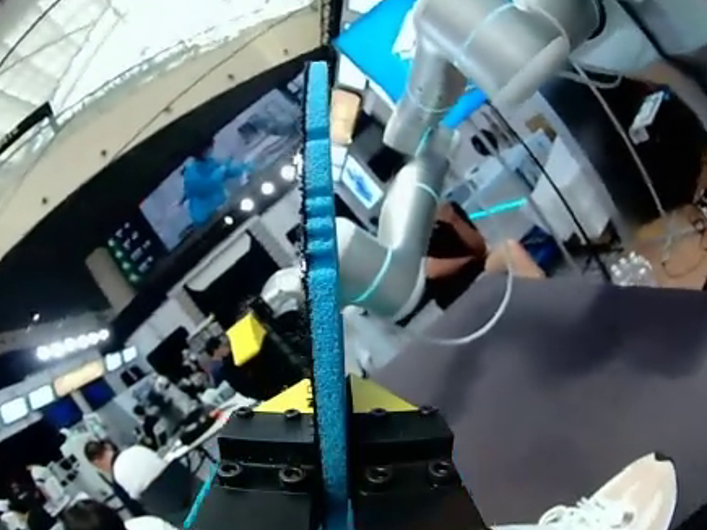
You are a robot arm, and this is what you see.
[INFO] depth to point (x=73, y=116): 3.80 meters
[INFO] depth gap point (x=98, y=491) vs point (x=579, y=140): 1.84 meters
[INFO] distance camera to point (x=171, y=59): 4.22 meters
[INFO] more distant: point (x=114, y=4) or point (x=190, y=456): point (x=114, y=4)
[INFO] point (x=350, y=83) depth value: 5.04 meters
